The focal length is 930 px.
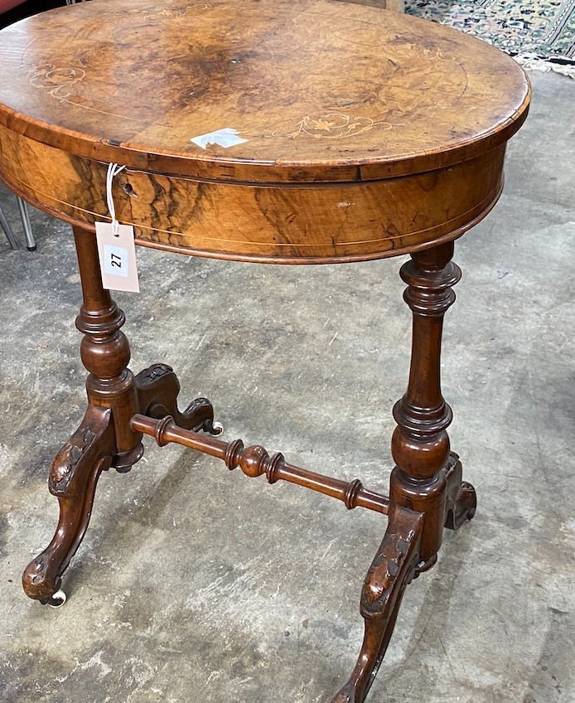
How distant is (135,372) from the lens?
78.8 inches

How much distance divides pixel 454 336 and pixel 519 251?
0.47 meters

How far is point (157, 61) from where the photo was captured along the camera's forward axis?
4.11 feet

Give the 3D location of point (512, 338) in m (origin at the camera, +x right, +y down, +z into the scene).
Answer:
(0.52, -0.03, 2.15)

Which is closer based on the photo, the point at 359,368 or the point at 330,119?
the point at 330,119

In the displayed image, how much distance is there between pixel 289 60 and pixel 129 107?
10.1 inches

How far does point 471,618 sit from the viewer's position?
1.48m

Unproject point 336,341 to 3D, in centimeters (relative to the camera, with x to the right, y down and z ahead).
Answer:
(11, -2, 215)

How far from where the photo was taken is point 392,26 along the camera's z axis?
1360 millimetres

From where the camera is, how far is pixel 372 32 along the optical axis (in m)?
1.34

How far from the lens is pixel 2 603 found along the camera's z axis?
1.51 m

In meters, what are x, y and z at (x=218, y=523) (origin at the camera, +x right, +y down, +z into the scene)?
(-0.12, 0.31, 1.66)

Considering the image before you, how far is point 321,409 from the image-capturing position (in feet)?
6.37

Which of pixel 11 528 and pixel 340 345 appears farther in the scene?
pixel 340 345

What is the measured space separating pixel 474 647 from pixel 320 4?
103 centimetres

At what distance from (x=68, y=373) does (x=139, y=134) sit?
1119mm

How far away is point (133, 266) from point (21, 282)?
137 cm

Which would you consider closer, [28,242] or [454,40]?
[454,40]

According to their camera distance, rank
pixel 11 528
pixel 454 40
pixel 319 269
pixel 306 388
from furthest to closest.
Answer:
pixel 319 269
pixel 306 388
pixel 11 528
pixel 454 40

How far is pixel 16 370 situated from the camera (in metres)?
2.07

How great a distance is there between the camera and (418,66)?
1209mm

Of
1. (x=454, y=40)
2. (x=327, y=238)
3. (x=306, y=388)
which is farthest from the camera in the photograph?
(x=306, y=388)

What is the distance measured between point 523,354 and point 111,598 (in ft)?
3.55
